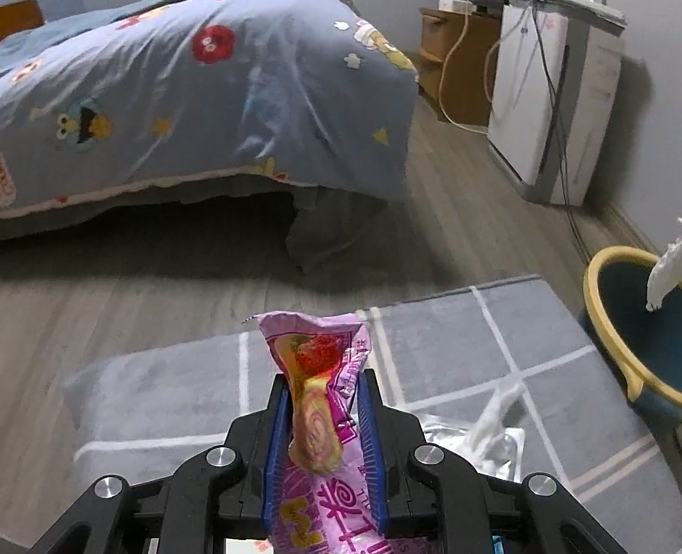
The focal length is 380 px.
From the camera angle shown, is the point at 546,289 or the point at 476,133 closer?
the point at 546,289

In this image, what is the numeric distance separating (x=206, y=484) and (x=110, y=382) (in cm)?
31.3

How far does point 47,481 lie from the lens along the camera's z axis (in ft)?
1.309

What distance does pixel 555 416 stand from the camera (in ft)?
0.927

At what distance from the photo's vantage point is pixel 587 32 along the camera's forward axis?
65.1cm

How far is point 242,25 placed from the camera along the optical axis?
0.525 metres

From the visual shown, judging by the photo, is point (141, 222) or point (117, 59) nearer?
point (117, 59)

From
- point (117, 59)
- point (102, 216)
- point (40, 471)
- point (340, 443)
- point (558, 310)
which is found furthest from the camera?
point (102, 216)

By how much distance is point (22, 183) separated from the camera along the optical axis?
63.5 cm

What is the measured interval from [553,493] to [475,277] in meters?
0.744

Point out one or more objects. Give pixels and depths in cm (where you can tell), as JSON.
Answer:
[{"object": "yellow-rimmed blue bin", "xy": [662, 342]}, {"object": "grey rug", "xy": [449, 354], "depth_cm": 33.8}, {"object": "blue quilt", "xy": [144, 92], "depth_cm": 56.4}, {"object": "white appliance", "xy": [553, 92], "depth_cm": 78.6}, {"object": "pink snack wrapper", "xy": [327, 476], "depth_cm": 9.4}, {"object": "silver foil wrapper", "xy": [498, 442], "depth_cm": 26.7}]

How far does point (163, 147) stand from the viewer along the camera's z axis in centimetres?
61.9

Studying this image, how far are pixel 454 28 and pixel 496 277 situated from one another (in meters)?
1.106

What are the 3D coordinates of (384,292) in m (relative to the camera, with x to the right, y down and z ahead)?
(0.085, 0.030, 0.726)

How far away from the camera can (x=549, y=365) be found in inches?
12.67

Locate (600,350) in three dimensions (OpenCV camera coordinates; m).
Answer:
(0.277, 0.074, 0.326)

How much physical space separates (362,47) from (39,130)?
2.272ft

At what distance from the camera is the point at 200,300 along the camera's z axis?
706 mm
